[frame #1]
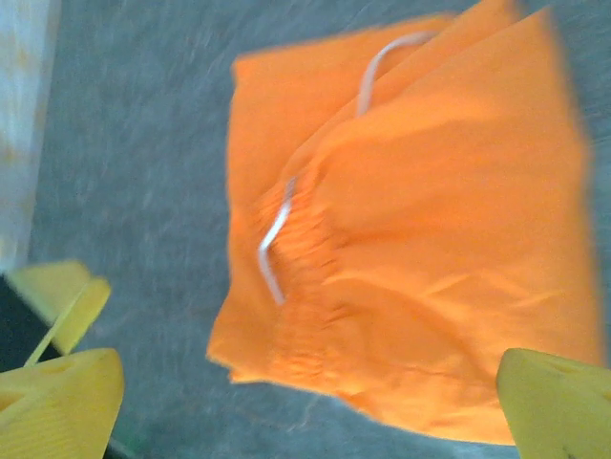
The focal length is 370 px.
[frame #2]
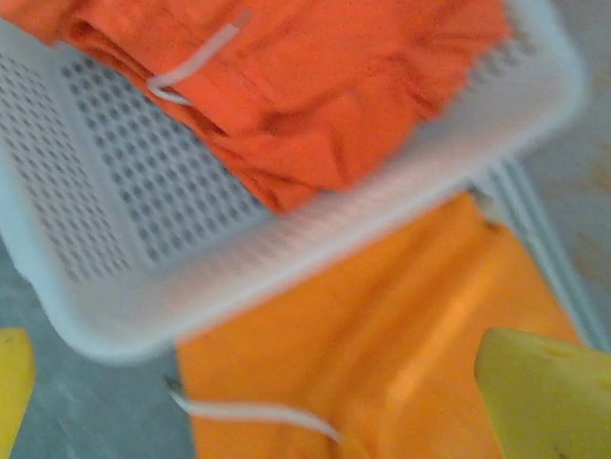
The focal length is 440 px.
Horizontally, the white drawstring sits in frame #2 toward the left.
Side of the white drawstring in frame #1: right.
